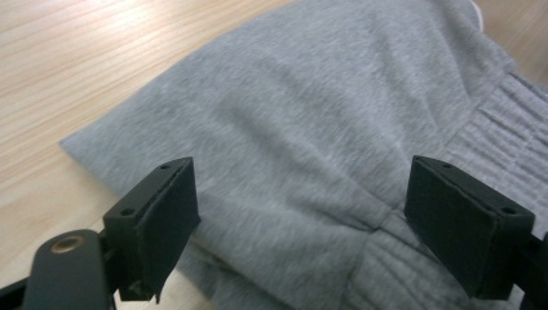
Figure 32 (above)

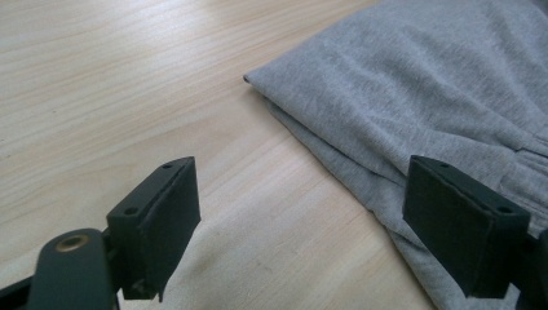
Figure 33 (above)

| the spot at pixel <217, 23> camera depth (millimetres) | 203 |
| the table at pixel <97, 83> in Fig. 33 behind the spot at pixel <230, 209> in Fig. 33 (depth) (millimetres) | 28 |
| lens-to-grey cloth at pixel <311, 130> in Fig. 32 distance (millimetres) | 102 |
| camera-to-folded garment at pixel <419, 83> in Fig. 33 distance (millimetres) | 149 |
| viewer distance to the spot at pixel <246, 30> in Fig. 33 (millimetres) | 204 |
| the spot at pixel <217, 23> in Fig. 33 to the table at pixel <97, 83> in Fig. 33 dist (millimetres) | 92 |
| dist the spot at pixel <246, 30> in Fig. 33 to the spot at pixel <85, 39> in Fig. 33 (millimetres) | 106 |
